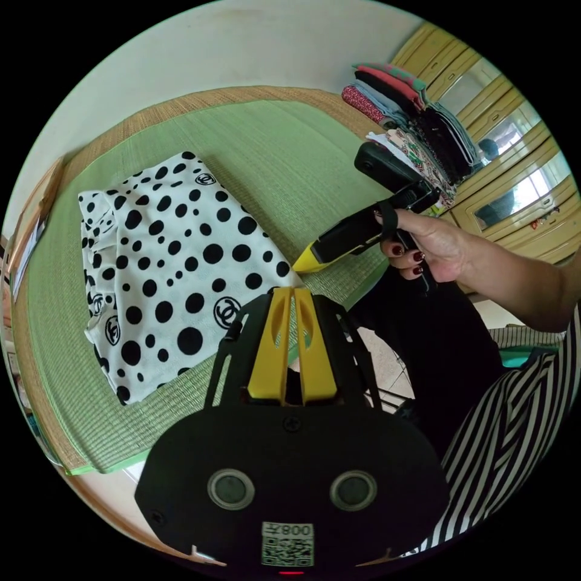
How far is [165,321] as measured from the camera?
0.531 feet

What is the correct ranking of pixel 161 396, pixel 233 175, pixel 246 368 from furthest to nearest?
pixel 233 175 > pixel 161 396 > pixel 246 368

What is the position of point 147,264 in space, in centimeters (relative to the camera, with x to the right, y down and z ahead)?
(-18.2, -3.9, 16.3)

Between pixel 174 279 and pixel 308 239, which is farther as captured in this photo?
pixel 308 239

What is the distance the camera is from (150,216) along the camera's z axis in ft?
0.559

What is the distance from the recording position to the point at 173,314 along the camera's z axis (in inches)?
6.53

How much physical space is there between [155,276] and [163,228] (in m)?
0.068

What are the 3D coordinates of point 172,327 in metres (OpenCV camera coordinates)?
(-0.138, 0.035, 0.163)

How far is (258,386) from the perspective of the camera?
0.065m

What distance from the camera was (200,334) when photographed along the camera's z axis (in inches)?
6.73

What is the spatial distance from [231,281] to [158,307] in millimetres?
95

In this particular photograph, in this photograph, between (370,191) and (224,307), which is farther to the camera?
(370,191)

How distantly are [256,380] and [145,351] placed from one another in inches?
7.08

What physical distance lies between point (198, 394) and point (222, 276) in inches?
5.58

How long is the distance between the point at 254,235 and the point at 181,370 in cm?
18.4

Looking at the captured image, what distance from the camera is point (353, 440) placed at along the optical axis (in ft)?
0.135

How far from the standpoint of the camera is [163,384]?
0.149 meters

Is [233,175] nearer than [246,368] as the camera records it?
No

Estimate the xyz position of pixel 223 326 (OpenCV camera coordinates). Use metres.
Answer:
(-0.078, 0.034, 0.180)

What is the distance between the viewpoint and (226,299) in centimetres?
18.6

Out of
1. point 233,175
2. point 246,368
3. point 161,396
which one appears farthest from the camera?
point 233,175

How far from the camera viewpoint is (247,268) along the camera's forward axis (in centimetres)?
19.7

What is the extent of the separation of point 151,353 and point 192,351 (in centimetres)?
5.4
